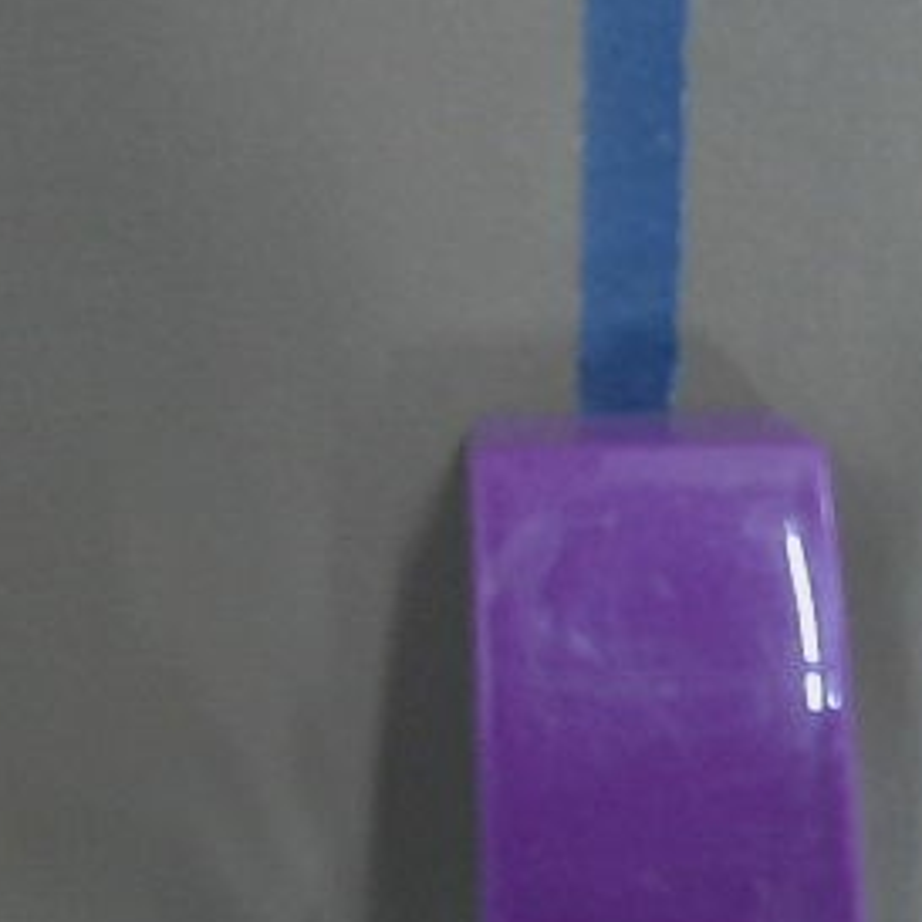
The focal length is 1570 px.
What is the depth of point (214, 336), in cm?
15.1
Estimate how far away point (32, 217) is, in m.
0.149
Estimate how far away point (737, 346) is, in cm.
15.3
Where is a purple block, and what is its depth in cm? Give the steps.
Pixel: (670, 903)
Edge pixels: (484, 823), (852, 812)
Size in the image = √((852 − 484)² + (823 − 812)²) = 368 px
True size ≈ 3.0 cm
Distance = focal length × true size / size in the image = 1570 × 3.0 / 368 = 12.8 cm
